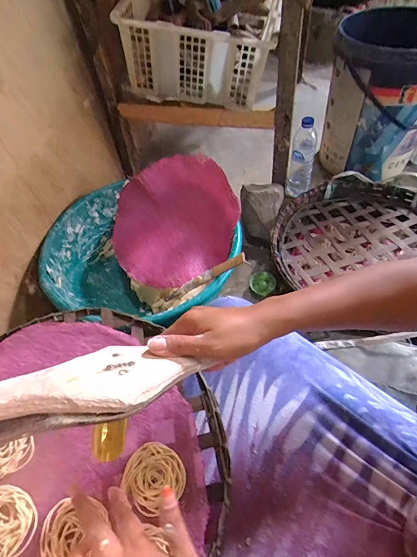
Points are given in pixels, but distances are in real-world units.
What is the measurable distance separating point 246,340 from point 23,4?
76.1 cm

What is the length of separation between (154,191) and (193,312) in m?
0.587

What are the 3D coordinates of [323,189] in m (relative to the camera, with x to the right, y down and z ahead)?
(0.307, -0.238, 0.889)

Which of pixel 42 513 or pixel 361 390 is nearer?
pixel 42 513

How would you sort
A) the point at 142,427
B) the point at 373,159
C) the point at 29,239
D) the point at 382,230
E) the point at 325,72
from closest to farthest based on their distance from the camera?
the point at 142,427 < the point at 29,239 < the point at 382,230 < the point at 373,159 < the point at 325,72

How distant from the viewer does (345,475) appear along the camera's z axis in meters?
0.372

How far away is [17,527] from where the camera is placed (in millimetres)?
355

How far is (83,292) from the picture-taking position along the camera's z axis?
0.828 meters

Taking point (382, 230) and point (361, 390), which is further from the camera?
point (382, 230)

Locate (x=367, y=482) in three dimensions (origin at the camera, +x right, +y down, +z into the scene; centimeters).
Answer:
(17.3, 22.1, 36.3)

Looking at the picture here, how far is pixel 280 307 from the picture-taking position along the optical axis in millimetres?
346

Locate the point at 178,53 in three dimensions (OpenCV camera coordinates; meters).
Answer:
(-0.066, -0.489, 0.721)

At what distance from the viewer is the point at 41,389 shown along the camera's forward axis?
0.836ft

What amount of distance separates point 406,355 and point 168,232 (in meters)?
0.573

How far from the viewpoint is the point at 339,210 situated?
0.893m

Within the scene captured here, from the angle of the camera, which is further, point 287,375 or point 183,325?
point 287,375

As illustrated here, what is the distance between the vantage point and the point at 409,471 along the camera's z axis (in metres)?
0.366

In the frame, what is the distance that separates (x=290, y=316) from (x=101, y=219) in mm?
674

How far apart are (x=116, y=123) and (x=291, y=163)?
0.510 m

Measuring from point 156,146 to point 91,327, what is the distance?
0.976 m

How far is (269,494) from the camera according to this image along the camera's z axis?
1.258ft

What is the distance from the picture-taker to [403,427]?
1.383ft

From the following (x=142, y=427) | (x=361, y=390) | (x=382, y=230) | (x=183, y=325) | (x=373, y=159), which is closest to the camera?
(x=183, y=325)
